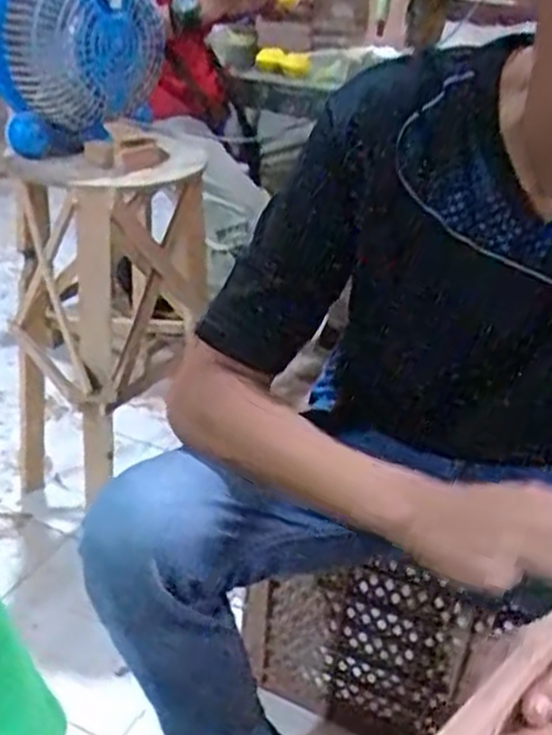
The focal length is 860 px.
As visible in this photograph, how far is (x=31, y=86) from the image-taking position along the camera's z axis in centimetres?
116.5

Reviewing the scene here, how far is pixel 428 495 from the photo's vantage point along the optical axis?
605 mm

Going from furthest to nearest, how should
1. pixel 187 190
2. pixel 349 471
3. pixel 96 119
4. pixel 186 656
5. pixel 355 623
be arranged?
pixel 187 190, pixel 96 119, pixel 355 623, pixel 186 656, pixel 349 471

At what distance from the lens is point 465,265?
96.0 centimetres

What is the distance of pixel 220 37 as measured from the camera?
2218 mm

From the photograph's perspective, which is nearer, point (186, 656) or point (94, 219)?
point (186, 656)

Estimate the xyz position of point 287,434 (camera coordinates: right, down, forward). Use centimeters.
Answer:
(0.9, 5.6, 70.7)

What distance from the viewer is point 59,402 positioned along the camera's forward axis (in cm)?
174.2

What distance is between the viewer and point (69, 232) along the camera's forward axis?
1141 mm

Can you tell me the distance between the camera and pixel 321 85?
1.369 m

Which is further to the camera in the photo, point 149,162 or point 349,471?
point 149,162

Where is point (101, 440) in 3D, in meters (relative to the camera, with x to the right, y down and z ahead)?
(-0.242, 0.101, 1.168)

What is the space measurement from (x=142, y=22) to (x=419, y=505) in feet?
2.814

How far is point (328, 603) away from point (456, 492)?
1.617 ft

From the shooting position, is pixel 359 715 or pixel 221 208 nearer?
pixel 359 715

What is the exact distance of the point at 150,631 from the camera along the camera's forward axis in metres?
0.731

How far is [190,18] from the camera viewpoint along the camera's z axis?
1880 mm

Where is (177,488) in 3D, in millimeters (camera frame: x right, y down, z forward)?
(-84, 104, 725)

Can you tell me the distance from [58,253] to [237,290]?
22.66 inches

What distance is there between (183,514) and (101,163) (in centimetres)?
65.3

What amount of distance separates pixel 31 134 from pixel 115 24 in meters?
0.185

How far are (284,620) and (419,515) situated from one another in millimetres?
565

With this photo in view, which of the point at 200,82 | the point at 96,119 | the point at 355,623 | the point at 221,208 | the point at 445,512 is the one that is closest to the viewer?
the point at 445,512
